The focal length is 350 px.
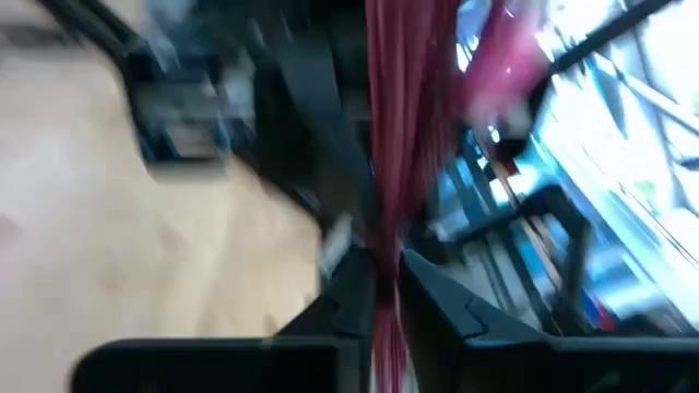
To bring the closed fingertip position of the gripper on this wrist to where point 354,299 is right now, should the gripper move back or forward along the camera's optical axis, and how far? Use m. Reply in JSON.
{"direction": "back", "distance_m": 0.037}

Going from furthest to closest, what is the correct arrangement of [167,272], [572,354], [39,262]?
[167,272]
[39,262]
[572,354]

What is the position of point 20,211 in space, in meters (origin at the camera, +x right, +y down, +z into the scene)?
(-0.291, 0.010, 0.307)

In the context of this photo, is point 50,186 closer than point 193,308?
Yes

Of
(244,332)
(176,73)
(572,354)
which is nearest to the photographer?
(572,354)

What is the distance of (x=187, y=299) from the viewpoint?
1.290 ft

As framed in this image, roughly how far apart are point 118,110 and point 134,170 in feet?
0.289

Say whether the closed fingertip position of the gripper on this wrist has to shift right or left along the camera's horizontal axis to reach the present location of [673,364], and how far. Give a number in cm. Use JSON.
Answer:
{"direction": "right", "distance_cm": 2.2}

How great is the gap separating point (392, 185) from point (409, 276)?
0.025 m

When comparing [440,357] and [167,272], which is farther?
[167,272]

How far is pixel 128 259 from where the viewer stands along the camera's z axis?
362 millimetres

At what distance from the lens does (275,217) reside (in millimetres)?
589

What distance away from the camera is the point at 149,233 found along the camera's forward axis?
0.395 metres

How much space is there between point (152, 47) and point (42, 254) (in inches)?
10.69

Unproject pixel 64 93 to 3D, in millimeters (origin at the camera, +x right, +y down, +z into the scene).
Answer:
(-323, -120, 394)

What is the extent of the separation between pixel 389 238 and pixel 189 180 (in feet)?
1.459

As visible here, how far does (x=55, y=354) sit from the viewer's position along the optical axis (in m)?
0.280

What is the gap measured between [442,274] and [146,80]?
139 millimetres

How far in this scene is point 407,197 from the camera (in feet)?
0.328

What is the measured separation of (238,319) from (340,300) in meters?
0.408

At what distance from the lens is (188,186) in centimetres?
47.2

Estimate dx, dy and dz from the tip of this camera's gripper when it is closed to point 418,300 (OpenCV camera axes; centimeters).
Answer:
(0.5, 0.4, -2.9)

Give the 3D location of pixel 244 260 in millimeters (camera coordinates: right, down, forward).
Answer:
(-149, 83, 488)

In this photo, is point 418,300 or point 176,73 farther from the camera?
point 176,73

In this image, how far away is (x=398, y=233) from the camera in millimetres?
100

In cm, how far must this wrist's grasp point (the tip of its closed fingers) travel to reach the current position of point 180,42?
12.1

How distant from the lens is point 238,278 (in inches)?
18.31
